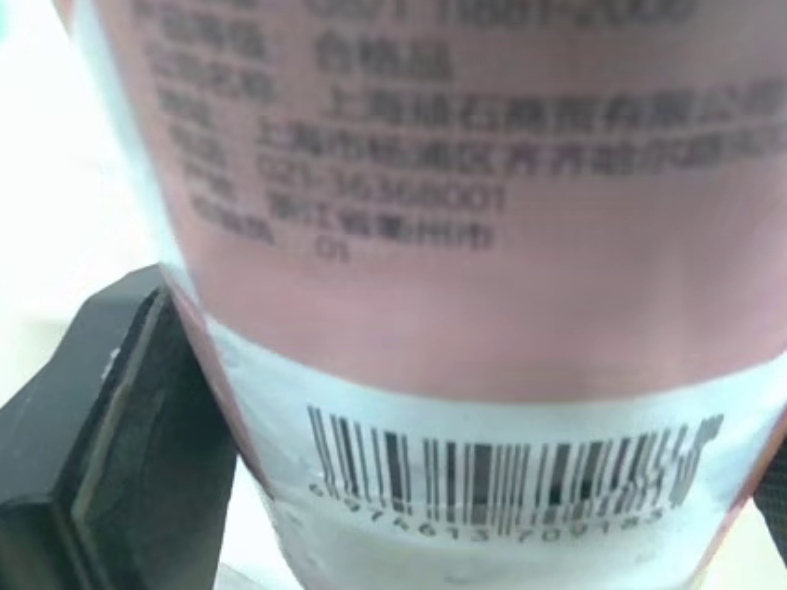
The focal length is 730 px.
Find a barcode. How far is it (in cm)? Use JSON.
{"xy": [505, 488], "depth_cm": 5.6}
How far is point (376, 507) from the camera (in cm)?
6.0
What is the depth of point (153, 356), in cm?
6.4
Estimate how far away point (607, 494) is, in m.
0.06
